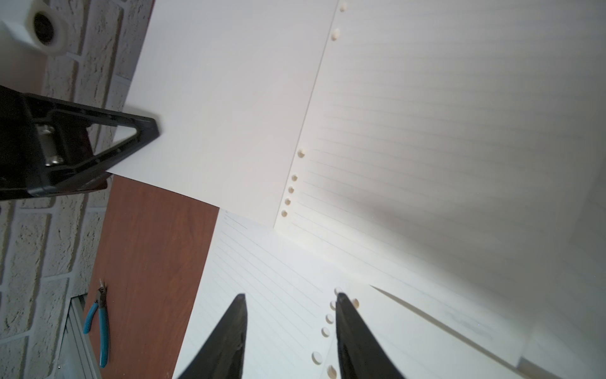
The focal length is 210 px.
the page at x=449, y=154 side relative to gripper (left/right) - right
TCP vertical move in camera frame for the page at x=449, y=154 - up
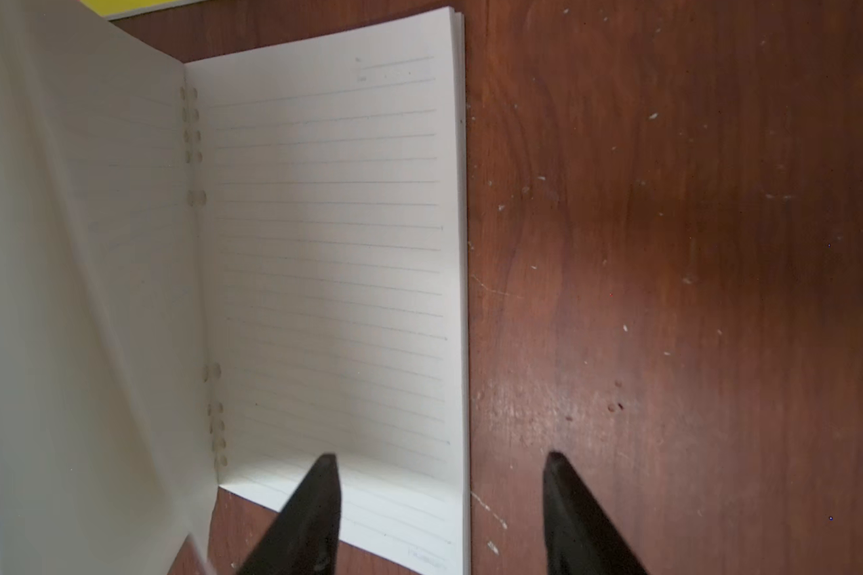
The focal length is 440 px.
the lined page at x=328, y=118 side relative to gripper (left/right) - left
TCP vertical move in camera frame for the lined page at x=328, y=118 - up
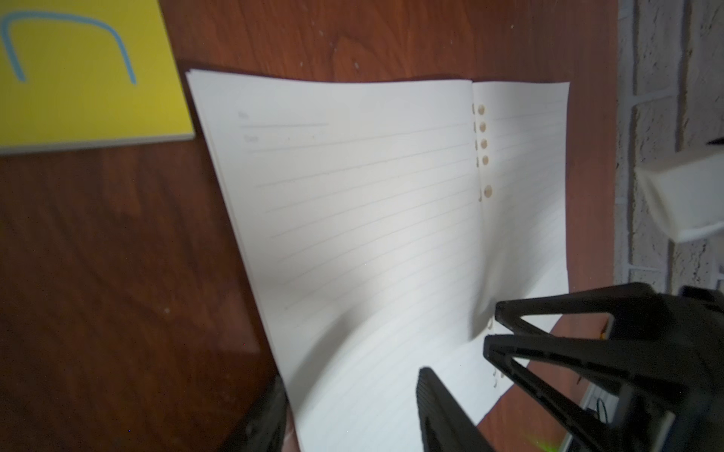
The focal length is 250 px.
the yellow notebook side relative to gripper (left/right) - left
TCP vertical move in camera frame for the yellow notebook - up
